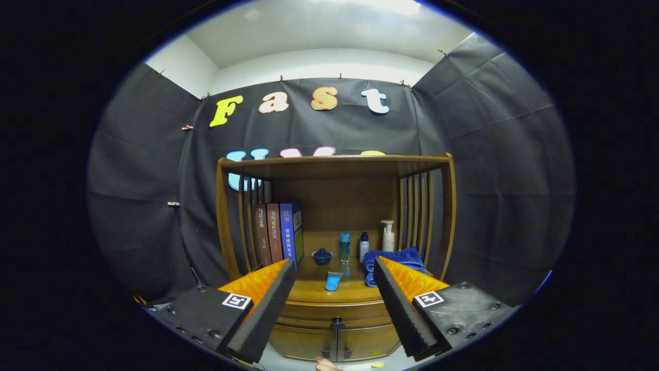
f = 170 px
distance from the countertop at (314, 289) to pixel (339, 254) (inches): 10.9
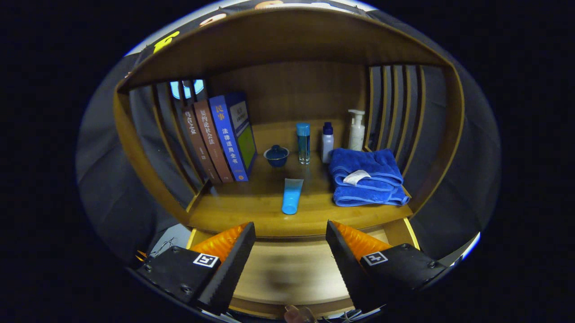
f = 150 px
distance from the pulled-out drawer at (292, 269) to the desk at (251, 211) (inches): 7.4
